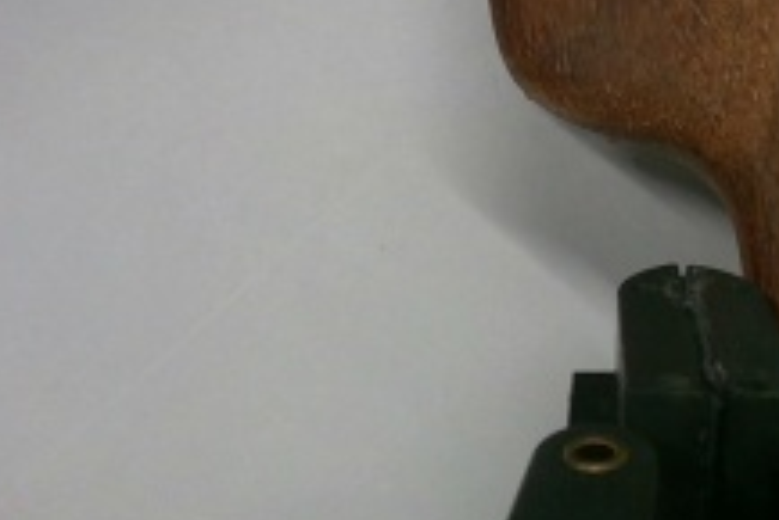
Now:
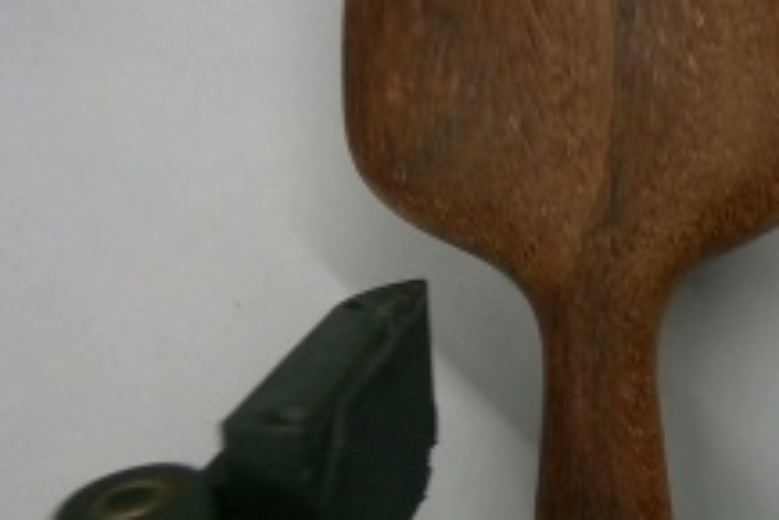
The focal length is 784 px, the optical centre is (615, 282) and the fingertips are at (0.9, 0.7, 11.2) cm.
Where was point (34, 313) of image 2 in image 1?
[184, 273]
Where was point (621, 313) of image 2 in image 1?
out of view
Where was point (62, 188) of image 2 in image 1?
[204, 154]
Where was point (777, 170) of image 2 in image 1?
out of view
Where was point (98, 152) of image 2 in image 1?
[237, 117]
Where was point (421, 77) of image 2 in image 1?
out of view
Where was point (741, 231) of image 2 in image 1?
out of view
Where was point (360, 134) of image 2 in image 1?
[515, 34]
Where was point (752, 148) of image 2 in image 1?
out of view
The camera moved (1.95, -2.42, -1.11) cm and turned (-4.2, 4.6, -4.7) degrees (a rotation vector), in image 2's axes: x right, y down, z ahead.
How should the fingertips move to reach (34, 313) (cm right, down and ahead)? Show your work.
In image 1: (184, 273)
Lens distortion: small
Without the rotation = (184, 273) rotated by (4.2, -4.6, 4.7) degrees = (100, 174)
Shift in y = 174 - 313 = -139 px
Pixels from centre = 174 - 282 = -108 px
Depth = (focal length * move down - pixels from centre * move ahead) / shift = (784 * (-2.42) - (-108) * (-1.11)) / (-139) = (-1897.28 - 119.88) / (-139) = -2017.16 / (-139) = 14.5 cm
Right of the camera ≈ -10.9 cm
Down from the camera ≈ 0.6 cm
Offset = (right, down, depth) - fingertips = (-10.9, 0.6, 14.5) - (0.9, 0.7, 11.2) = (-11.8, -0.1, 3.3) cm
If I closed now, would that point be between the fingertips? no
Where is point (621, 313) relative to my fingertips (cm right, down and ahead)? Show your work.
In image 1: out of view, so can't triangulate
Depth by eye ≈ 11.5 cm
Right of the camera = (x - centre x) * depth / focal length = (621 - 615) * 11.5 / 784 = 0.1 cm
Down from the camera = (y - centre y) * depth / focal length = (313 - 282) * 11.5 / 784 = 0.5 cm
Offset = (right, down, depth) - fingertips = (0.1, 0.5, 11.5) - (0.9, 0.7, 11.2) = (-0.8, -0.2, 0.3) cm
If I closed now, would that point be between the fingertips? yes
